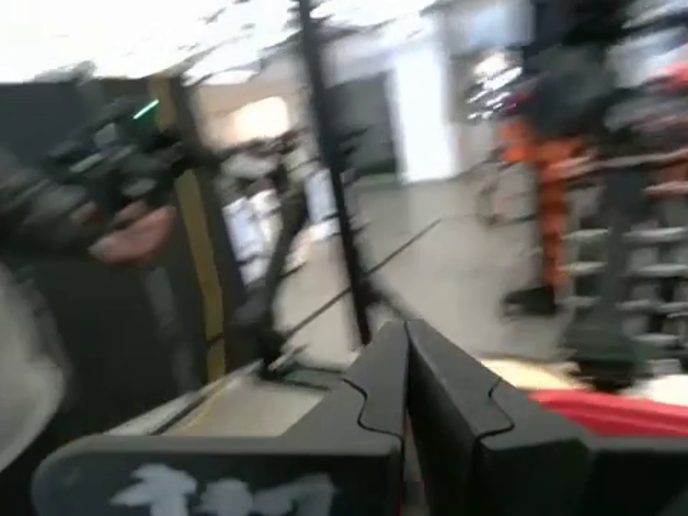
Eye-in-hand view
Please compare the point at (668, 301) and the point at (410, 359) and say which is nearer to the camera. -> the point at (410, 359)
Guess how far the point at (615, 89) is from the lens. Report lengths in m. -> about 0.35 meters
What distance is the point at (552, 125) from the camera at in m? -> about 0.36 meters
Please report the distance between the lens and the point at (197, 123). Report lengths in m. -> about 2.72 meters
